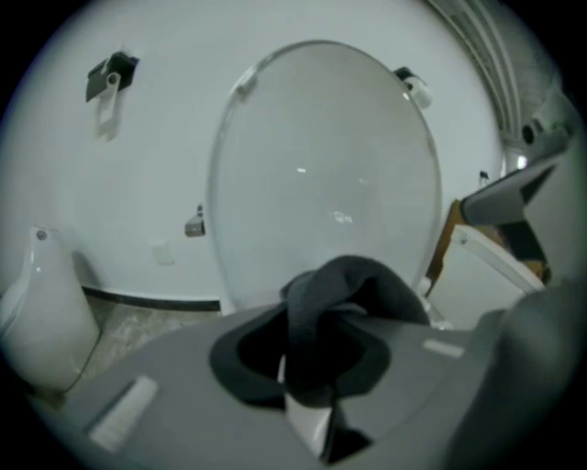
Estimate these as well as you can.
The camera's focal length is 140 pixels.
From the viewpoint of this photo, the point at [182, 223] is 39 cm away.
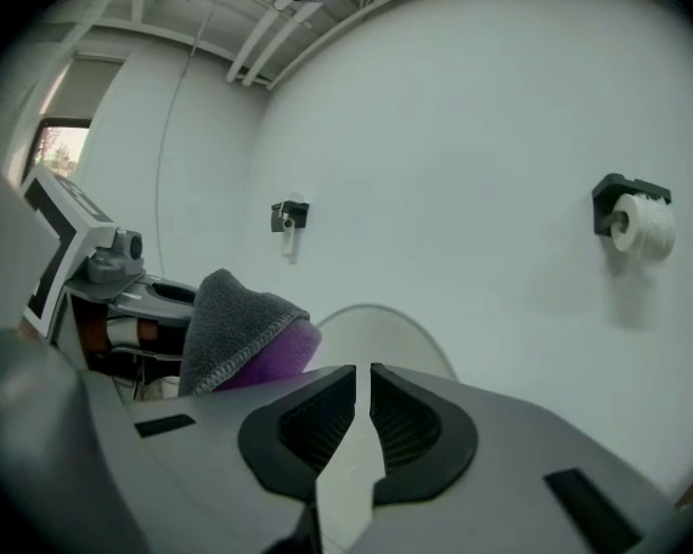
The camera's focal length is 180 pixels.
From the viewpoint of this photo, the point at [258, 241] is 117 cm away.
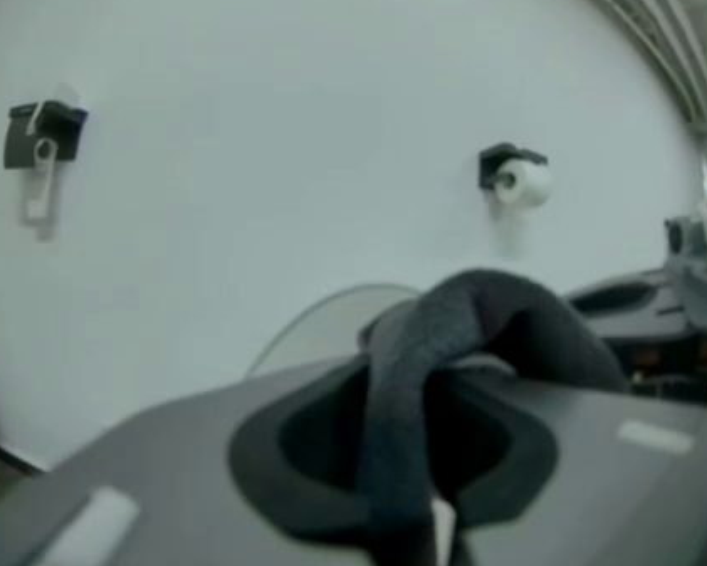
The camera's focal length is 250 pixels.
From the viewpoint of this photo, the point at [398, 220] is 52 cm away.
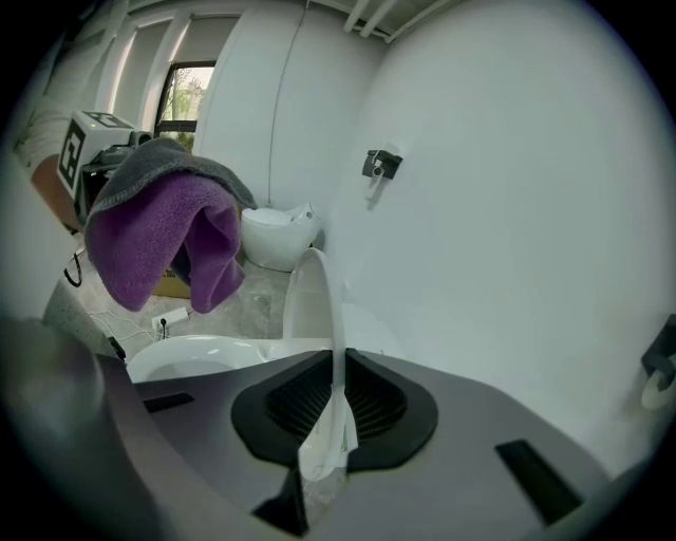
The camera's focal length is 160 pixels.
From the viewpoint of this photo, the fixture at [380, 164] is 64 cm away.
